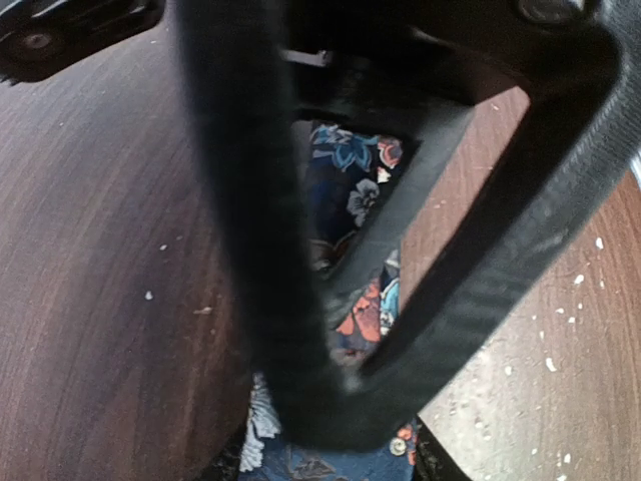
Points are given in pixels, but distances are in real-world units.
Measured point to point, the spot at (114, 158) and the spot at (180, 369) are 121 mm apart.
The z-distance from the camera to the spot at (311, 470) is 63 mm.
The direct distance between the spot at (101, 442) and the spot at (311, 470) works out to 86 mm.
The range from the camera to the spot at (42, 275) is 120 mm.
